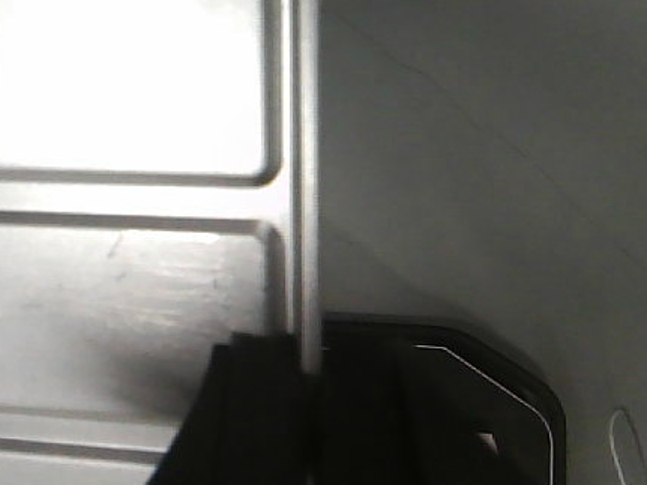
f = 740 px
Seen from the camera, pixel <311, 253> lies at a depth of 12 cm.
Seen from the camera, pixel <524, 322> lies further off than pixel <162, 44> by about 89 cm.
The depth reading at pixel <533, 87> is 91 cm.
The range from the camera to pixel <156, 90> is 11 cm.
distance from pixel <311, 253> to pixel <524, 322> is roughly 93 cm
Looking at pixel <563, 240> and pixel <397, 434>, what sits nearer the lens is pixel <397, 434>.
